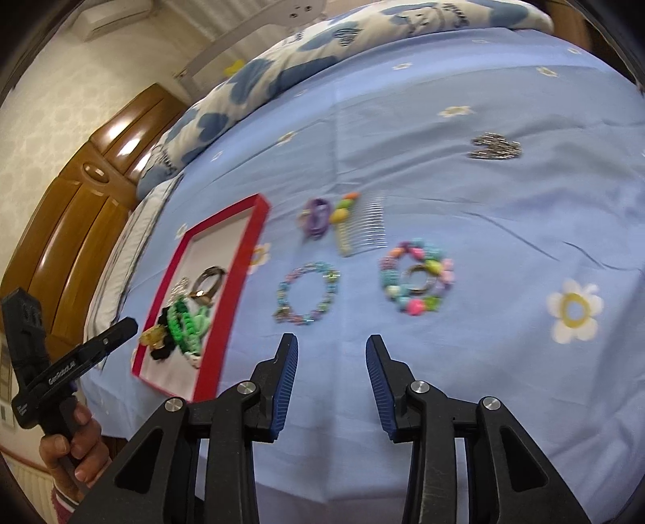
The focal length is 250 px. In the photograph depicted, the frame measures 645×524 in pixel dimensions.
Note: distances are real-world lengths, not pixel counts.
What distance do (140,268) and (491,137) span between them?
0.844 metres

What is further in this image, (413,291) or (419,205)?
(419,205)

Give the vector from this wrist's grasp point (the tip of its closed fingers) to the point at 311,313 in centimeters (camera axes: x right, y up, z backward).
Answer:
(-1.5, 0.4, -8.7)

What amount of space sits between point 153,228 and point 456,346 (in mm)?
899

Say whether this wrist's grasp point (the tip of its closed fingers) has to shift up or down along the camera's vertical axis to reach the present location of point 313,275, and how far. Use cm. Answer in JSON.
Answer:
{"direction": "up", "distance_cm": 3.7}

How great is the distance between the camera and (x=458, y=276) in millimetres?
166

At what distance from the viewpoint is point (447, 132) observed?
0.806 ft

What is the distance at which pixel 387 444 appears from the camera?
129 millimetres

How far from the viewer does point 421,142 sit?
258mm

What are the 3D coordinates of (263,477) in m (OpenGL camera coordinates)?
(-0.052, -0.163, -0.148)

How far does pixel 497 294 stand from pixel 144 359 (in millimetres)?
466

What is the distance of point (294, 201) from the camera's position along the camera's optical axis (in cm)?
32.2

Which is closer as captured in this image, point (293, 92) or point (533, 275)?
point (533, 275)

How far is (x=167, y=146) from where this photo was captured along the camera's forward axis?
811mm

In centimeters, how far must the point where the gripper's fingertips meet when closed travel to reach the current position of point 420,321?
7.4

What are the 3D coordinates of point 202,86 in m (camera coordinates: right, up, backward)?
(-0.892, 1.363, -1.210)

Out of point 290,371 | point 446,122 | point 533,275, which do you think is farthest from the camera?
point 446,122

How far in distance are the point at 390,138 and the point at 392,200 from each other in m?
0.121

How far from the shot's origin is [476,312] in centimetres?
14.6

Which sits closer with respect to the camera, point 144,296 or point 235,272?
point 235,272

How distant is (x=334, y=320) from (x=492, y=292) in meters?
0.125

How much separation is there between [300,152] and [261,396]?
40.3 cm

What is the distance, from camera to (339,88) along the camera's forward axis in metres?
0.483

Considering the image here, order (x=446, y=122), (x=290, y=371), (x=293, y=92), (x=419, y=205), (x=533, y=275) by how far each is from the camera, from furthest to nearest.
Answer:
1. (x=293, y=92)
2. (x=446, y=122)
3. (x=419, y=205)
4. (x=533, y=275)
5. (x=290, y=371)

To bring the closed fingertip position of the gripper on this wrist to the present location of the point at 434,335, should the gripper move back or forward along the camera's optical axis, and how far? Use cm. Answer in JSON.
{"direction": "forward", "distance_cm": 2.5}

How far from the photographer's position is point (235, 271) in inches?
10.74

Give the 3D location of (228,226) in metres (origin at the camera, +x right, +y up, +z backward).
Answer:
(-0.163, 0.082, -0.380)
